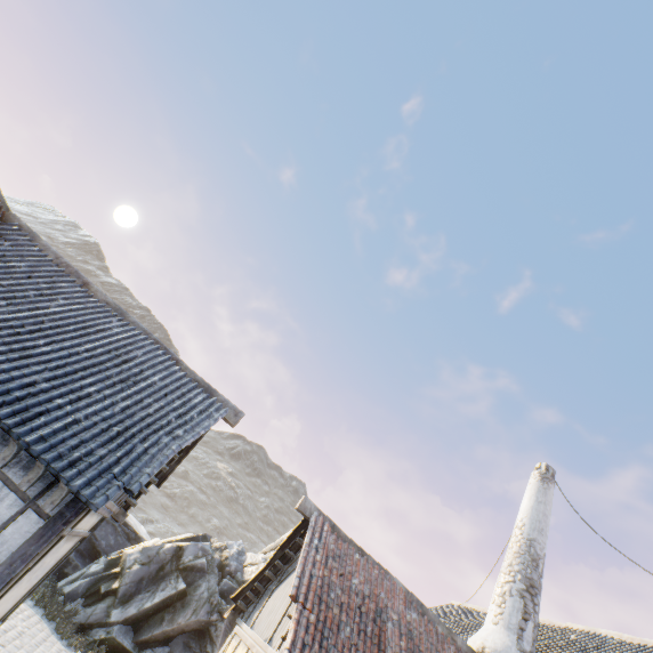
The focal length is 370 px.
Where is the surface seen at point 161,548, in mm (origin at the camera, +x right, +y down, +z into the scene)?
(-6392, 8616, 14132)

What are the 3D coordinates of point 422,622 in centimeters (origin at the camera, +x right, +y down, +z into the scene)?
(233, 717, 885)

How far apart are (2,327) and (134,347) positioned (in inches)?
91.2

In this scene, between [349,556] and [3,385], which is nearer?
[3,385]

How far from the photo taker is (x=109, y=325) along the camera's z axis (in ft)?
27.1

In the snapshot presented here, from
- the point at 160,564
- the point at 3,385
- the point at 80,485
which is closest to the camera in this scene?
the point at 80,485

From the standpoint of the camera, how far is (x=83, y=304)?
8.39m

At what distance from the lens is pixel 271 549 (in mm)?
16946

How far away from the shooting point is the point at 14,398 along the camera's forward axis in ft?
18.0

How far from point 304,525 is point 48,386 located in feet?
21.6

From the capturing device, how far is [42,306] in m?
7.42

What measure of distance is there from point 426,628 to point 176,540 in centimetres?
1105

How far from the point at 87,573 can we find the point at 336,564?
36.7ft

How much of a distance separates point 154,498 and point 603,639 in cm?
5714

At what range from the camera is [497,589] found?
1041 centimetres

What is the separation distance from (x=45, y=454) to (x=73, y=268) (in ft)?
18.0

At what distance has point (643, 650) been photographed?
983cm

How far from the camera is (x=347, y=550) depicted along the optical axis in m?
8.91

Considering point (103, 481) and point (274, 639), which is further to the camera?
point (274, 639)

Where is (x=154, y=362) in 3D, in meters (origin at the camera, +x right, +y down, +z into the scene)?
(-3.91, 0.83, 8.30)

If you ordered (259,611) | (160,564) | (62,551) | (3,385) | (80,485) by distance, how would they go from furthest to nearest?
(160,564), (259,611), (62,551), (3,385), (80,485)

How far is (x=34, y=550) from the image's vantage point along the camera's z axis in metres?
5.31

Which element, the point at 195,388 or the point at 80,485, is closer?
the point at 80,485
